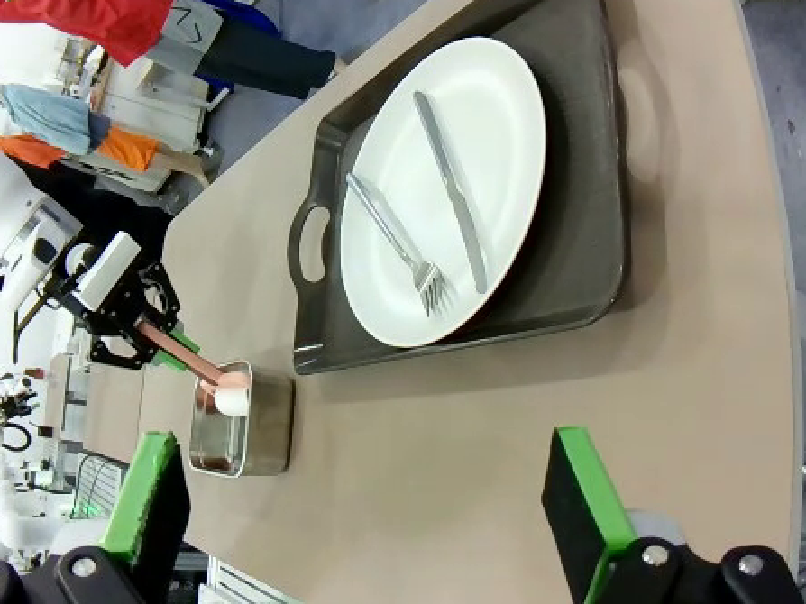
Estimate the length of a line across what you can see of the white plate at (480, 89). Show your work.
Real span ≈ 25.5 cm
Opposite edges: (386, 343), (499, 42)
Apparent span = √((499 - 386)² + (343 - 42)²) = 322 px
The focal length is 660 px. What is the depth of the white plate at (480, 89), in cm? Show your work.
Distance = focal length × real span / apparent span = 660 × 25.5 / 322 = 52.3 cm
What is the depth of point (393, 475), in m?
0.517
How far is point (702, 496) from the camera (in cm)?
29.7
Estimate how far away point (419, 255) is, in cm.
52.8
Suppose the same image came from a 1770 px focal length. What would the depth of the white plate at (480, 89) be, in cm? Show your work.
Distance = focal length × real span / apparent span = 1770 × 25.5 / 322 = 140.2 cm
